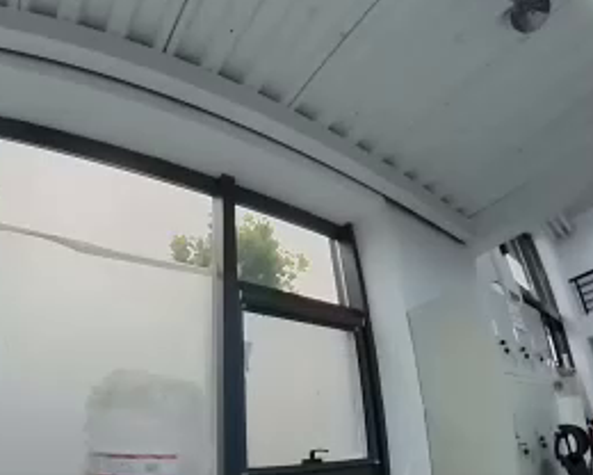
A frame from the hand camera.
depth from camera for the bottle seen at (137, 435)
[centimetres] 51 centimetres.
Do you think the surface at (236, 49) or the surface at (131, 12) is closer to the camera? The surface at (131, 12).
depth of the surface at (124, 97)
[centimetres] 142 centimetres.
How much is the distance from the bottle seen at (137, 435) to the surface at (455, 85), in centimetres? 224 centimetres.
